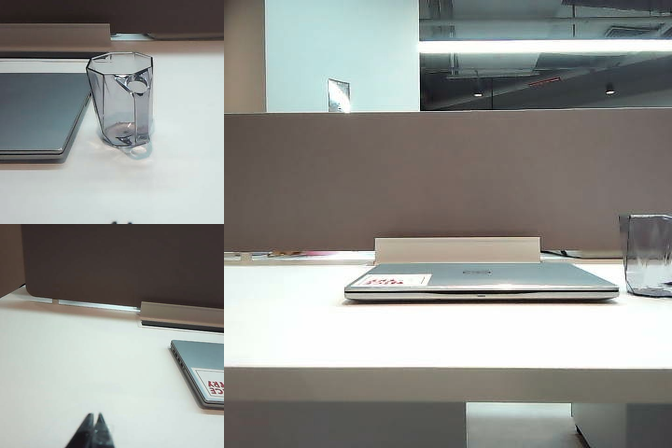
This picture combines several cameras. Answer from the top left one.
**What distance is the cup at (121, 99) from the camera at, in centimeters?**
33.1 centimeters

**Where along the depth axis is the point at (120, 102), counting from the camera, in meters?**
0.334 meters

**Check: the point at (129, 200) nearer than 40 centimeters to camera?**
Yes

